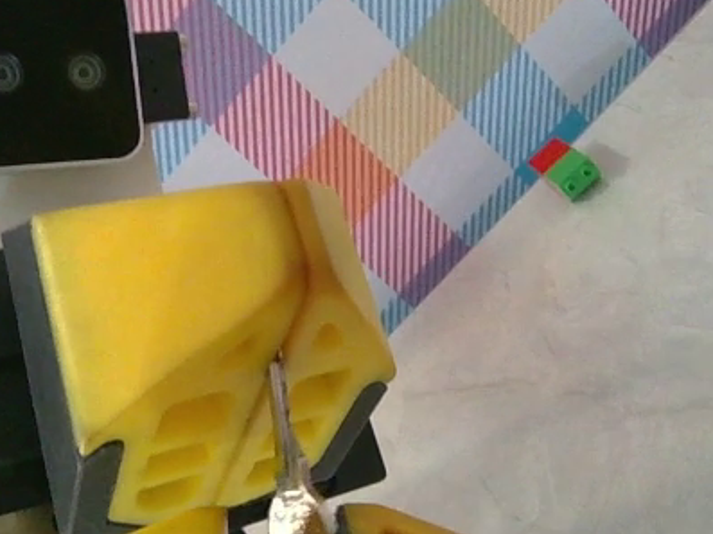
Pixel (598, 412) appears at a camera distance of 18 inches.
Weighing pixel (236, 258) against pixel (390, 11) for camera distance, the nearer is pixel (236, 258).
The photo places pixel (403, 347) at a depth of 26 inches.
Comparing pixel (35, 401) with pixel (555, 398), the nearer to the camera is pixel (35, 401).
